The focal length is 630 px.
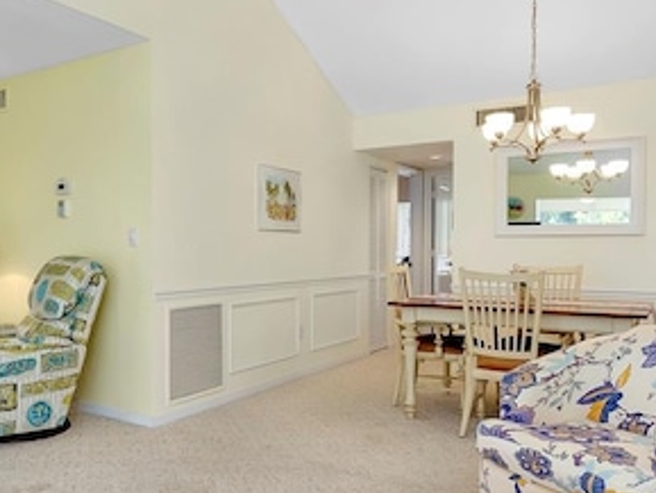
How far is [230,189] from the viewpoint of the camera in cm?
466

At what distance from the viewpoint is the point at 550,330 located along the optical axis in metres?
4.26

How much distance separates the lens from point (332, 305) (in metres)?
6.13

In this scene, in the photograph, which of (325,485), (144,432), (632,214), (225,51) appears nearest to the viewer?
(325,485)

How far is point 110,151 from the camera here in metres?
4.01

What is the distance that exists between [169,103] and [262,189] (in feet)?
3.96

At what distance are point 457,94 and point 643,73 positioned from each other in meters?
1.35

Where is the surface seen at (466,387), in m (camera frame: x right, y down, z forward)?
(0.80, 0.87, 4.09)

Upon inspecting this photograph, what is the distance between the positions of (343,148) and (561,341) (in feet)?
9.39

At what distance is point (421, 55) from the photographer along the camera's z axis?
5623mm

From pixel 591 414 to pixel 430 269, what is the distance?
6.36 m

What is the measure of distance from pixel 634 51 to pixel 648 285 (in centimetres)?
180

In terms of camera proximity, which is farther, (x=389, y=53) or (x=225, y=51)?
(x=389, y=53)

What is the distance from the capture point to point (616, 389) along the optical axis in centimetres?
275

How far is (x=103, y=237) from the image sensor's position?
4043 millimetres

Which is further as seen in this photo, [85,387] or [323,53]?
[323,53]

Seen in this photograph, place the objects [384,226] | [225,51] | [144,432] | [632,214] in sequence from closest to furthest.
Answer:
[144,432]
[225,51]
[632,214]
[384,226]

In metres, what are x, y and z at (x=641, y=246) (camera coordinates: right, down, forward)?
(2.38, 0.01, 5.64)

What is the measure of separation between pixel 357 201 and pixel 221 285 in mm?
2469

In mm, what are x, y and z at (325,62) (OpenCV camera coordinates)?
(-73, -1659, 5875)

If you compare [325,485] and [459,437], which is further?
[459,437]

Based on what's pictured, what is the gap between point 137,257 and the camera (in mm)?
3916

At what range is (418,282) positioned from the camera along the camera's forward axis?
9.20 m
